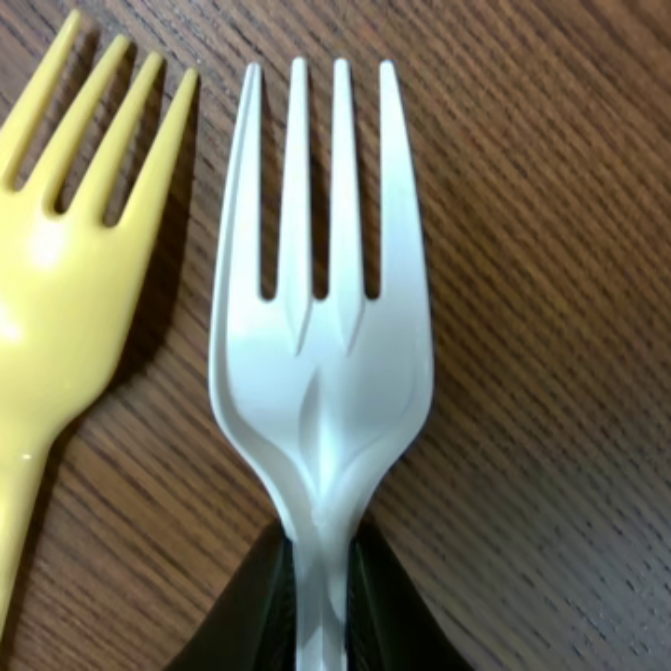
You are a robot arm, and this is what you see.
With depth held fixed, what translation aligns the gripper with the white fork, in centimeters? Reply in plain English.
Approximately 0.0 cm left and 3.2 cm up.
Please tell me the depth of the white fork as seen from the camera. (Unit: centimeters) Reply in plain English.
Its depth is about 8.5 cm.
